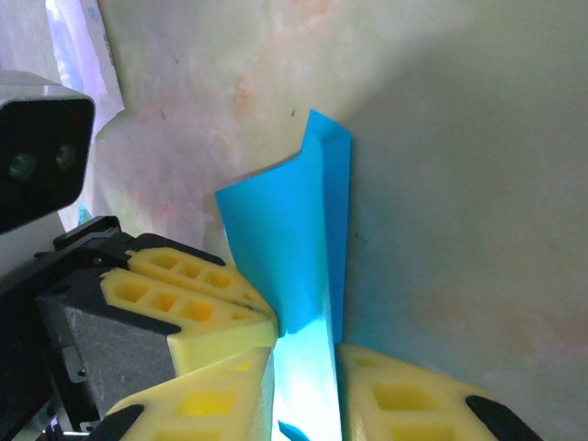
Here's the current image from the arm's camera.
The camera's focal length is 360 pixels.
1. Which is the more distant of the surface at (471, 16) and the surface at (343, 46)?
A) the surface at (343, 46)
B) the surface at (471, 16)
A
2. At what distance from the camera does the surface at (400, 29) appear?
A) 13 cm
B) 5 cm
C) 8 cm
C
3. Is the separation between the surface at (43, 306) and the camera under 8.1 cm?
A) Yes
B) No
B
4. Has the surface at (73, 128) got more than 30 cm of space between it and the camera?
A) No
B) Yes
A
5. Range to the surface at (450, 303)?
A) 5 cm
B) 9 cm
B
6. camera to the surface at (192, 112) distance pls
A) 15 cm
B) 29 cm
A
